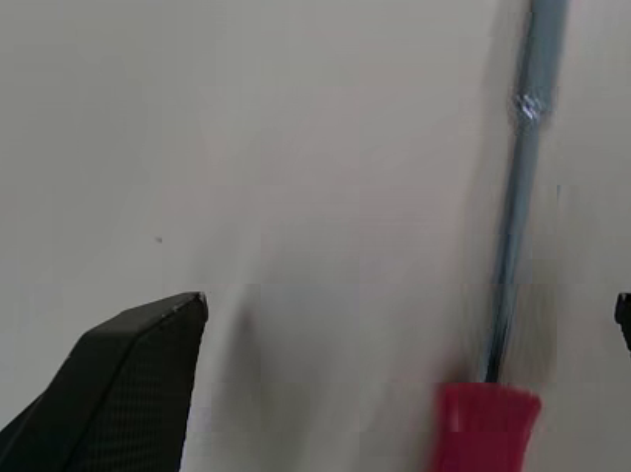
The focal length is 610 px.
Prompt: Say the depth of point 620,313. Measure in meters.
Response: around 0.094 m

Prompt: Let me know the depth of point 261,468. Measure in meters.
Response: around 0.107 m

Prompt: Could you tell me how far apart point 213,398 and point 346,426 really are, in meters?
Response: around 0.025 m

Prompt: What is the Euclidean distance between point 236,253 and point 261,468, in meters?
Response: around 0.040 m

Prompt: Looking at this photo, what's the depth of point 236,253, in meters?
Response: around 0.116 m

